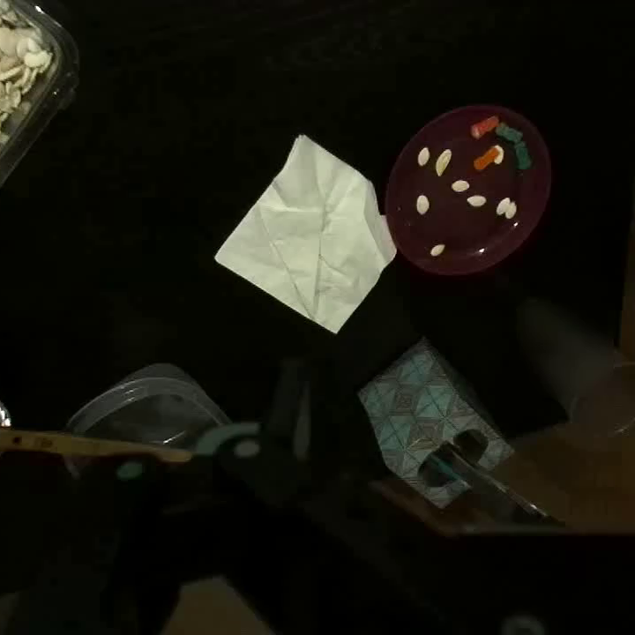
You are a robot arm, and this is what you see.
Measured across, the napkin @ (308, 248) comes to 0.160 meters.
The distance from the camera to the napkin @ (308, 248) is 0.688 meters.
